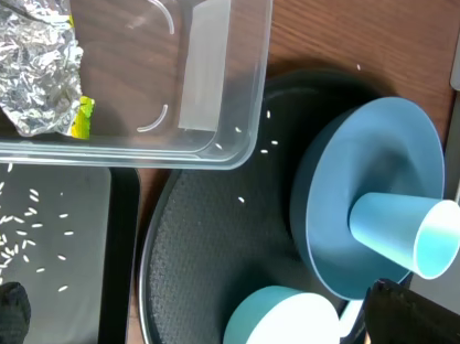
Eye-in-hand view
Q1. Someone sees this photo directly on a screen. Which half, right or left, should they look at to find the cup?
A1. right

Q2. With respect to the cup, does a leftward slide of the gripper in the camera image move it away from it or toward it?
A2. away from it

